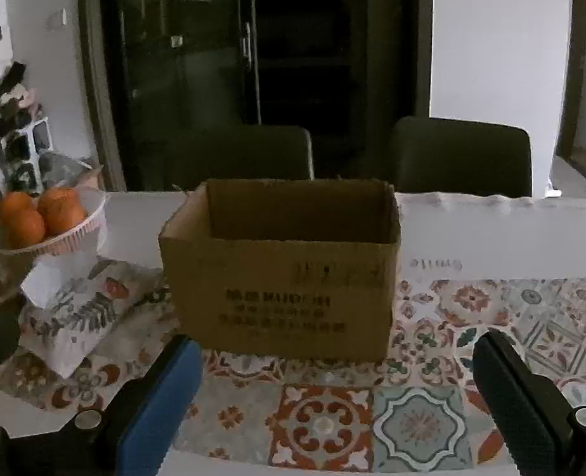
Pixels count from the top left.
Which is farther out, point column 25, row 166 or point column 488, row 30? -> Point column 25, row 166
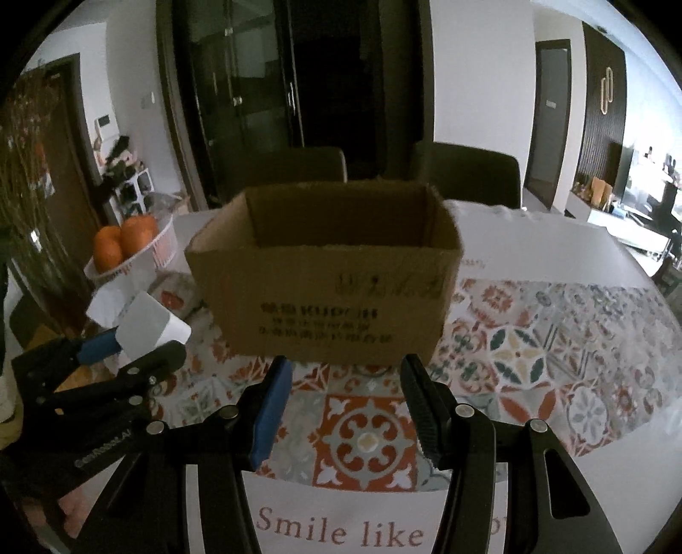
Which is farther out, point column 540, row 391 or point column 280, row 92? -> Point column 280, row 92
